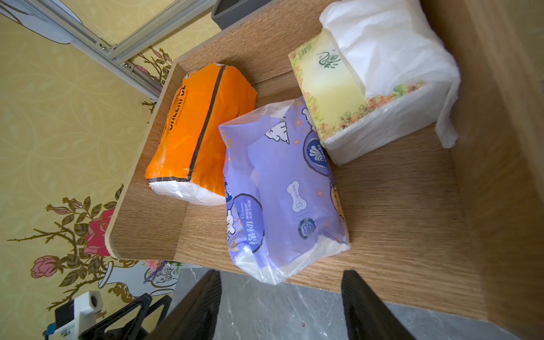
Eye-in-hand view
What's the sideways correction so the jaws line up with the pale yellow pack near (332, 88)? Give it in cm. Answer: Roughly 4.3 cm right.
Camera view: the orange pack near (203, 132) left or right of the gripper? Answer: Hmm, left.
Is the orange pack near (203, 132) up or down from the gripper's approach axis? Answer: The gripper should go up.
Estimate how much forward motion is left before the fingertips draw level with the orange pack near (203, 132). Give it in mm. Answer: 126 mm or so.
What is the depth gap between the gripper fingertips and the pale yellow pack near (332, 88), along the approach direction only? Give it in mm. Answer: About 105 mm along the axis.
